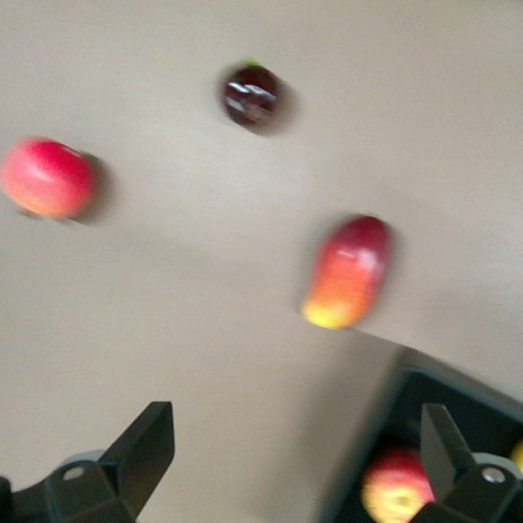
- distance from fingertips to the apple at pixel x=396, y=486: 290 mm
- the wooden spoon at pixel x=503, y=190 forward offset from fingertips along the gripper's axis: wooden spoon not found
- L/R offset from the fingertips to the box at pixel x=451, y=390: right by 146 mm
